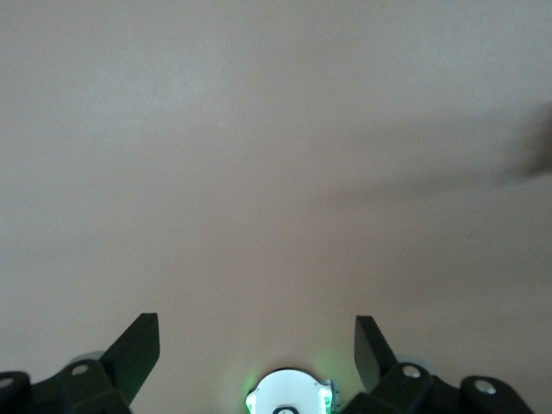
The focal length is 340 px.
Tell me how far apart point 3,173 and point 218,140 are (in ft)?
1.274

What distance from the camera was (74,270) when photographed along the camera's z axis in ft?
2.074

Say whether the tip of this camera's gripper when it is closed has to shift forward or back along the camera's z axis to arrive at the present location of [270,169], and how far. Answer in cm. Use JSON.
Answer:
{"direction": "forward", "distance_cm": 40.8}

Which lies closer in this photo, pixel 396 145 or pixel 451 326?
pixel 396 145

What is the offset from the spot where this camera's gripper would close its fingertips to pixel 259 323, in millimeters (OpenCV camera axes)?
(-28, 158, 489)

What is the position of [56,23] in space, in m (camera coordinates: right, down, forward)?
(-0.346, -0.291, 0.517)

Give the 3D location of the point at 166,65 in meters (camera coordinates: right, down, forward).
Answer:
(-0.178, -0.230, 0.528)

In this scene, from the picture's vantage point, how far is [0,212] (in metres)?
0.604

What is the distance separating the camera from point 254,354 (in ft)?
2.211

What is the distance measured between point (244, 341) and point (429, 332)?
368mm

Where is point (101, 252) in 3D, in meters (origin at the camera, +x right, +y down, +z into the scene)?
(-0.331, 0.078, 0.620)

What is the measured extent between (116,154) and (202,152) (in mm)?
148

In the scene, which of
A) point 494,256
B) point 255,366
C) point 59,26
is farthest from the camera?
point 255,366

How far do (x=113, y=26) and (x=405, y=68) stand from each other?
18.29 inches

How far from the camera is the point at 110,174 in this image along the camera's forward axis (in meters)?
0.579

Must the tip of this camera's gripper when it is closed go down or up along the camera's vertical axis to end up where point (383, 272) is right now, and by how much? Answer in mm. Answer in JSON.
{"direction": "down", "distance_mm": 54}

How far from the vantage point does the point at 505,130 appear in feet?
1.814

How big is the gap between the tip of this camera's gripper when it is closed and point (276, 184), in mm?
428

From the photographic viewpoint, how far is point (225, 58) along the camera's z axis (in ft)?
1.724

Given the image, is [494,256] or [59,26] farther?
[494,256]

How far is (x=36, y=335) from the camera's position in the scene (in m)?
0.676

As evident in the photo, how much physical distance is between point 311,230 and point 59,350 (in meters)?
0.576

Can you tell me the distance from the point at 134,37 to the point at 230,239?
0.362m

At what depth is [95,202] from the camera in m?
0.594

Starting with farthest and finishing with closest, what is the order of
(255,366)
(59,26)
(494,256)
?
(255,366), (494,256), (59,26)

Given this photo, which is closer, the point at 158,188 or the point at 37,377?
the point at 158,188

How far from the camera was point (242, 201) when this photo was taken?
0.586m
